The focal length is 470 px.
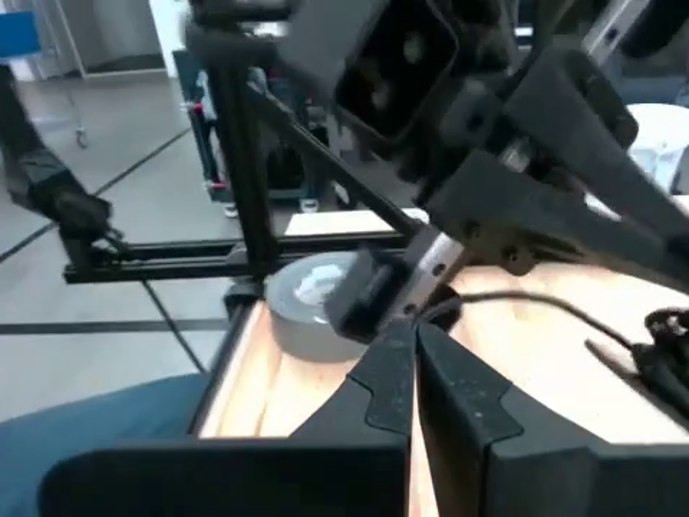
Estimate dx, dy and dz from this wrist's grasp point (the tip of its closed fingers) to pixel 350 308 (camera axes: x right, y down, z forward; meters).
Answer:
(-0.014, 0.000, 0.073)

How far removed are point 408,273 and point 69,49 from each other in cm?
661.5

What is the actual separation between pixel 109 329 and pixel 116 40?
501.1cm

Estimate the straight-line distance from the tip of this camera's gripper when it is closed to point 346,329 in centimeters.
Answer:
7.2

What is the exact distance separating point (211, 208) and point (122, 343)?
112.2 cm

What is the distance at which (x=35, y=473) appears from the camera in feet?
1.69

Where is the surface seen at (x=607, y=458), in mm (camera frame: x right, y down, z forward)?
(21, 16, 35)

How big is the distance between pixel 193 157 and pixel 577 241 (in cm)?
372.5

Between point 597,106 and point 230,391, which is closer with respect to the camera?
point 597,106

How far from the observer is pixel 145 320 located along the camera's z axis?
1849 mm

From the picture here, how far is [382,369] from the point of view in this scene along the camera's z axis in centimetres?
7.8

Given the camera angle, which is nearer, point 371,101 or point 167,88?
point 371,101

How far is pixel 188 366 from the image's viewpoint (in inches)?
62.94

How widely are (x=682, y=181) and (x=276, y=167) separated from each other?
2279 millimetres

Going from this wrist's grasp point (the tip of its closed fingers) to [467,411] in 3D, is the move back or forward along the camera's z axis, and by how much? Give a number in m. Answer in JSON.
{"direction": "back", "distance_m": 0.043}

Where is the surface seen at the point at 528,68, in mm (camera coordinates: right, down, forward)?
(55, -57, 135)

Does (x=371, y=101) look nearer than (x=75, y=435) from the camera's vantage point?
Yes

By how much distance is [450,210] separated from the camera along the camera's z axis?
5.84 inches

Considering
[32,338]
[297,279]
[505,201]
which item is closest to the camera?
[505,201]

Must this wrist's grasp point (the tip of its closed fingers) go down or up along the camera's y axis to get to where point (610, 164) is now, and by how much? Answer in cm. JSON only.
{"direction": "up", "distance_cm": 4.4}

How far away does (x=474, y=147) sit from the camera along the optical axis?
0.475ft

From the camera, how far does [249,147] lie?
0.53 metres

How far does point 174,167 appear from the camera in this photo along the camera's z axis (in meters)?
3.42

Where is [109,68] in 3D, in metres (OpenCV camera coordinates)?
(-2.800, -2.275, 5.704)

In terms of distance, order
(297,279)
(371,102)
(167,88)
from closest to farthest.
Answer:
1. (371,102)
2. (297,279)
3. (167,88)

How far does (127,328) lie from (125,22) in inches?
198.57

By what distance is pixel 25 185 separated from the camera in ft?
1.86
